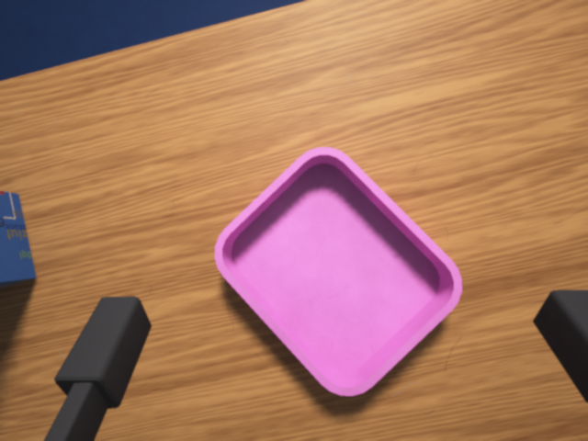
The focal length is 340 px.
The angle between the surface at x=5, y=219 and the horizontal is 90°.
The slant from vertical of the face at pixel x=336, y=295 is 90°.
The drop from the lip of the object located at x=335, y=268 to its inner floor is 2cm.
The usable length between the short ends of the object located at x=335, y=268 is 12cm.
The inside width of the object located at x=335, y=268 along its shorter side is 10cm.
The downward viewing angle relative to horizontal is 85°.
